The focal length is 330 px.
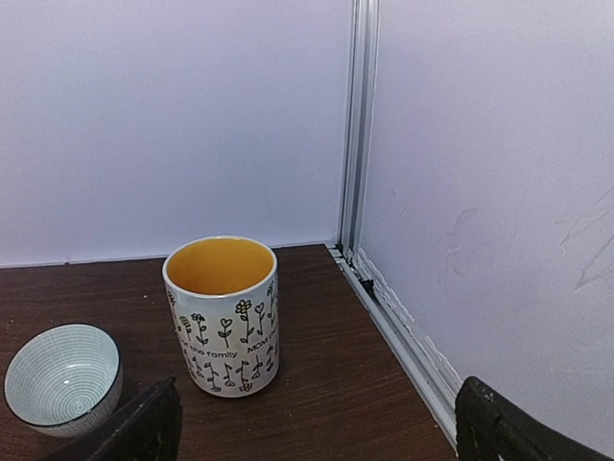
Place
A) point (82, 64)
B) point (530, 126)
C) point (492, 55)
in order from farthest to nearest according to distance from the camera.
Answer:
point (82, 64)
point (492, 55)
point (530, 126)

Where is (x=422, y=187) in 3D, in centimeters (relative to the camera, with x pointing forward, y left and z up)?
(36.1, -12.8, 4.7)

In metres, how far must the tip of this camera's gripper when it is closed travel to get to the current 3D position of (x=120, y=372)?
0.191

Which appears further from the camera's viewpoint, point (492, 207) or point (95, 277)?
point (95, 277)

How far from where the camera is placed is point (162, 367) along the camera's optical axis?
0.277m

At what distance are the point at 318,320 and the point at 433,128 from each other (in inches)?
9.84

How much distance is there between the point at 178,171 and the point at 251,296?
1.026 feet

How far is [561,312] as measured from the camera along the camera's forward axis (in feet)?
0.612

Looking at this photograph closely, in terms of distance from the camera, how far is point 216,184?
1.557ft

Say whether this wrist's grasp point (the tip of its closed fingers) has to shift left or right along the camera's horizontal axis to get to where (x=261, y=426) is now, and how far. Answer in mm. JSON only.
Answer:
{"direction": "left", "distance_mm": 43}

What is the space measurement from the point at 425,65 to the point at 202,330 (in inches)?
13.58

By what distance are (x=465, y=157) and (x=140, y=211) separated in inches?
17.69

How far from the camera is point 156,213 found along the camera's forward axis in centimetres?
46.7

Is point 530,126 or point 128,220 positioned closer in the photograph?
point 530,126

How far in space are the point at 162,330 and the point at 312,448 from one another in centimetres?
20.6

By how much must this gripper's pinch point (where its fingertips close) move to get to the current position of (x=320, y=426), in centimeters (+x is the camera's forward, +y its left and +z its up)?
(14.2, -0.6, -10.9)

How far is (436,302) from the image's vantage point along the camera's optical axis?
0.350 m

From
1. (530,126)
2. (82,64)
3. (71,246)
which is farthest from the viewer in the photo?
(71,246)

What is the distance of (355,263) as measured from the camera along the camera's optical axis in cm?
53.0

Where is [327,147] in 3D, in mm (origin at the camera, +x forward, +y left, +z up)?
(497, -25, 126)

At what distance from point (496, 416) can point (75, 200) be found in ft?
1.822

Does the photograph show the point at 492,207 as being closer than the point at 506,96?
No

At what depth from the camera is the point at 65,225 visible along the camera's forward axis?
42.7cm

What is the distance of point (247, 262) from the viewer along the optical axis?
272mm

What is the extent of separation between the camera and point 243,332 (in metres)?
0.220

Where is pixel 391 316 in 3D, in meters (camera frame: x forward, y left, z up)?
(0.422, -0.108, -0.119)

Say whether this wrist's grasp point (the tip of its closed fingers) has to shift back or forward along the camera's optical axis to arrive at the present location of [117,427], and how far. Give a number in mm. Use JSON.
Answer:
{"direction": "back", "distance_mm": 31}
